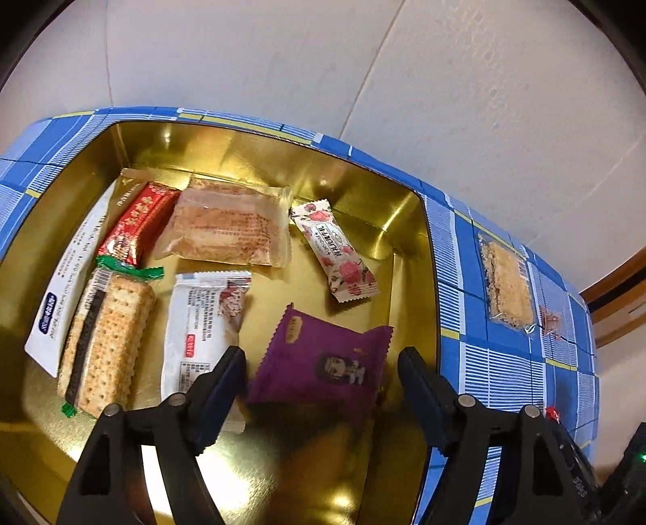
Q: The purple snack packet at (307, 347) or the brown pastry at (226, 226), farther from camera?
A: The brown pastry
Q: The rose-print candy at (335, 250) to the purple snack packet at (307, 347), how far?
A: Approx. 6.7 cm
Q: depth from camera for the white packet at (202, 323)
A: Approx. 11.7 cm
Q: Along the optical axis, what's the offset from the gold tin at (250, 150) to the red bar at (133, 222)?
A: Approx. -3.1 cm
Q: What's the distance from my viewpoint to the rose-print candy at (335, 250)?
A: Approx. 15.5 cm
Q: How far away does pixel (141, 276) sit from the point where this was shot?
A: Approx. 11.9 cm
